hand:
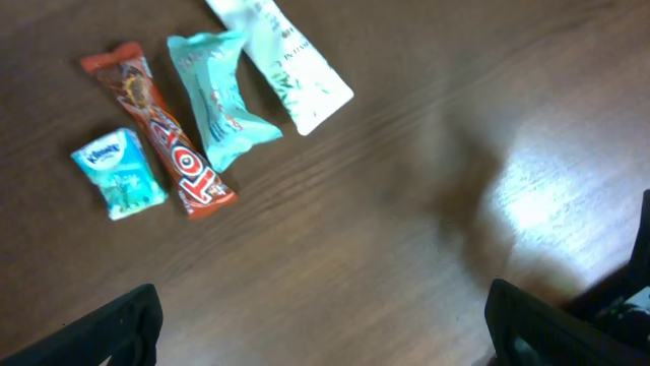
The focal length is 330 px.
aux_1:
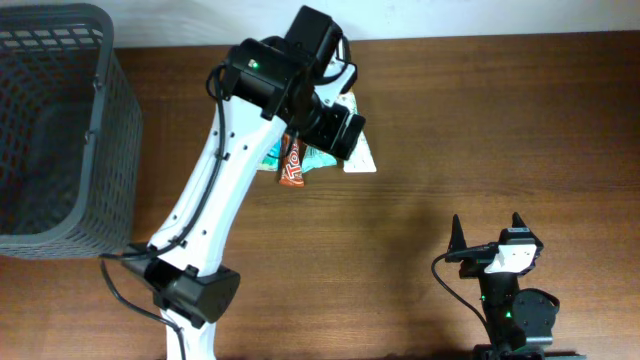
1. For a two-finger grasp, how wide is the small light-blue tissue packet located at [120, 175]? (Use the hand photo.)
5.0 cm
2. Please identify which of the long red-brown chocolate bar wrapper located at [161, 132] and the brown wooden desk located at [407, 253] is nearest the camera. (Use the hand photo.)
the long red-brown chocolate bar wrapper
